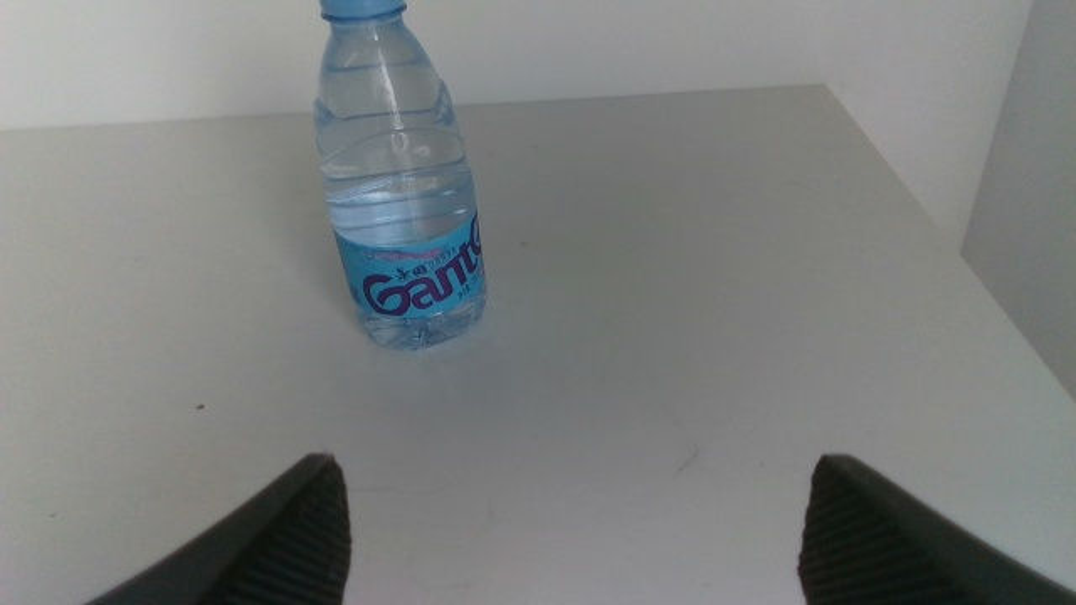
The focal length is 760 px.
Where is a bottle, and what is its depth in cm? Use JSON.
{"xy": [397, 182], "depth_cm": 31.5}
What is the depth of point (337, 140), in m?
0.314
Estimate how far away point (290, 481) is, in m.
0.104
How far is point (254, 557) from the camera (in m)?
0.086
